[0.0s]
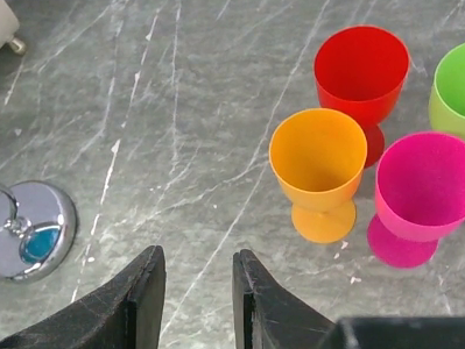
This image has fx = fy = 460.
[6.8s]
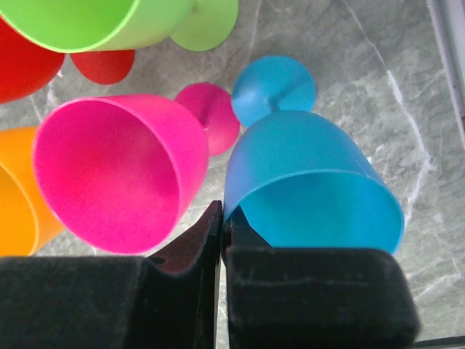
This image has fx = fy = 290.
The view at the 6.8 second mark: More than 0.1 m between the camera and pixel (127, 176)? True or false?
True.
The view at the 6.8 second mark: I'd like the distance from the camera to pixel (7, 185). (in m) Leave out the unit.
0.21
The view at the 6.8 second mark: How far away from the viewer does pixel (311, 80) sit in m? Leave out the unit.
0.25
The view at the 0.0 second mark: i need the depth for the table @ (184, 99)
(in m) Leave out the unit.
0.66
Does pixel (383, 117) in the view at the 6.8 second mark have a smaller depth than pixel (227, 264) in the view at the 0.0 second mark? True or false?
True.
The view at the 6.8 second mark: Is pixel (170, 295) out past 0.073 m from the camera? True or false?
False.
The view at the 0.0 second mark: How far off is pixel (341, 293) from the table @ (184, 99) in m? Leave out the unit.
0.34
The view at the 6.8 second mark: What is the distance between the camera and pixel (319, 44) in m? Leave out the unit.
0.25
